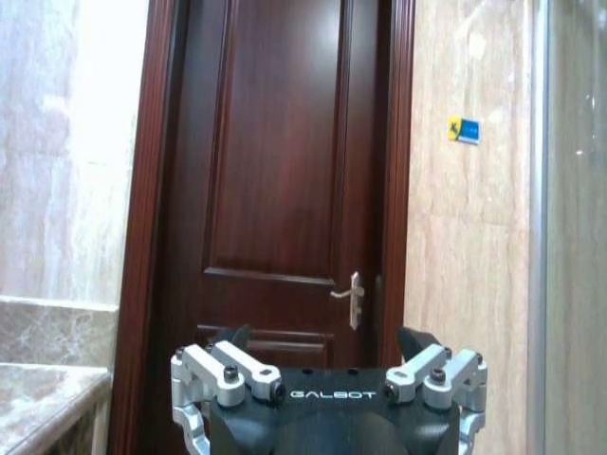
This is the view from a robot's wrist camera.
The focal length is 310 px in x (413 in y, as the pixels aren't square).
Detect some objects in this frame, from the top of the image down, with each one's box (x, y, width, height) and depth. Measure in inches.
1. brown wooden door: [141, 0, 249, 453], 39.8 in
2. yellow and blue sticker: [448, 117, 32, 27], 42.2 in

